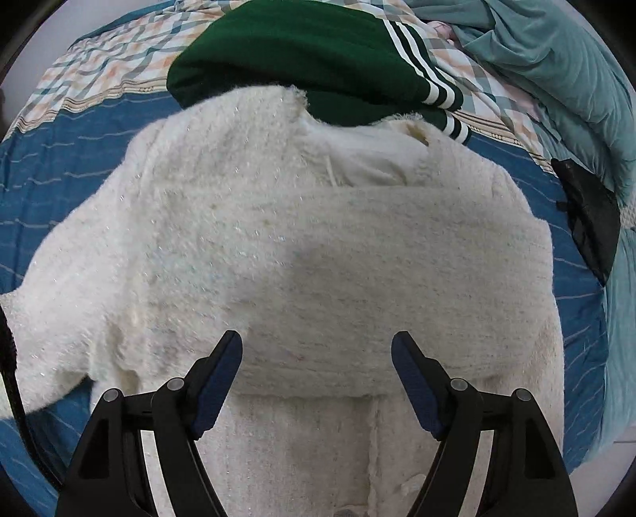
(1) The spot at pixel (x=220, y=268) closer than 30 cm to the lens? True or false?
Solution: True.
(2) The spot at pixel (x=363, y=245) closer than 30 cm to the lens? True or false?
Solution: True.
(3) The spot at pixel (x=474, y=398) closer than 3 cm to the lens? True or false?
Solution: False.
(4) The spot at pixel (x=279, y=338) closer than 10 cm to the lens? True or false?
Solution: False.
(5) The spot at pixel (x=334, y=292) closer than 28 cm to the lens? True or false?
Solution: True.
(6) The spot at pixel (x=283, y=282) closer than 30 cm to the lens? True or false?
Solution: True.
